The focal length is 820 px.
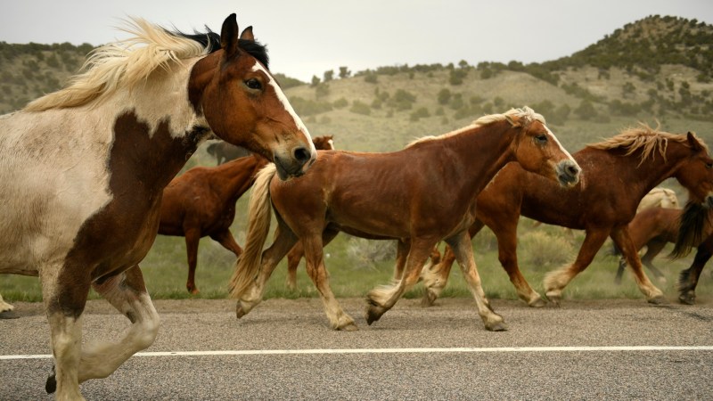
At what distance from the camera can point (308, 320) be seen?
356 inches

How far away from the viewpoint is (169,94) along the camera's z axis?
466cm

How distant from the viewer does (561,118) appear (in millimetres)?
46594

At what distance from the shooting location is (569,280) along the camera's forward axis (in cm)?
1062

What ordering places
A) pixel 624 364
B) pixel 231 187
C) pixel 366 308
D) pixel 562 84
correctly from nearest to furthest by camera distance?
pixel 624 364
pixel 366 308
pixel 231 187
pixel 562 84

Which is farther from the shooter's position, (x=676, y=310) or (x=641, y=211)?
(x=641, y=211)

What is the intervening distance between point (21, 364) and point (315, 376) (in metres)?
2.39

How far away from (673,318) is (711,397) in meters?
3.66

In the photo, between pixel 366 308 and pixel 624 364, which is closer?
pixel 624 364

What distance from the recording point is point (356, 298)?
37.5 feet

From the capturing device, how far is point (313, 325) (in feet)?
28.5

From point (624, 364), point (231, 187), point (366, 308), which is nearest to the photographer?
point (624, 364)

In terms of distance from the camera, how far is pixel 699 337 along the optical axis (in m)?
7.69

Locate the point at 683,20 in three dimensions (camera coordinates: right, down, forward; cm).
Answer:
(2250, -1237, 5628)

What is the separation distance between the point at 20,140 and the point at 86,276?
0.91 meters

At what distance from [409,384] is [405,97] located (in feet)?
160

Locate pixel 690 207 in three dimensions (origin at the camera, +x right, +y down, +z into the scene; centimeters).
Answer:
(477, 10, 1169)

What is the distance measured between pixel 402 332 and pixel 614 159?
472 centimetres

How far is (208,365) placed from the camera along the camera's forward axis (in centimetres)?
649

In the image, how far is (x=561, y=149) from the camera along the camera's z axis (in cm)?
876

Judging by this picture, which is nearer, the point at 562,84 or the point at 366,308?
the point at 366,308

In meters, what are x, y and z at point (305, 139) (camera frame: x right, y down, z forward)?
(-0.28, -0.33, 4.42)

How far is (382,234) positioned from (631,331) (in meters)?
2.78
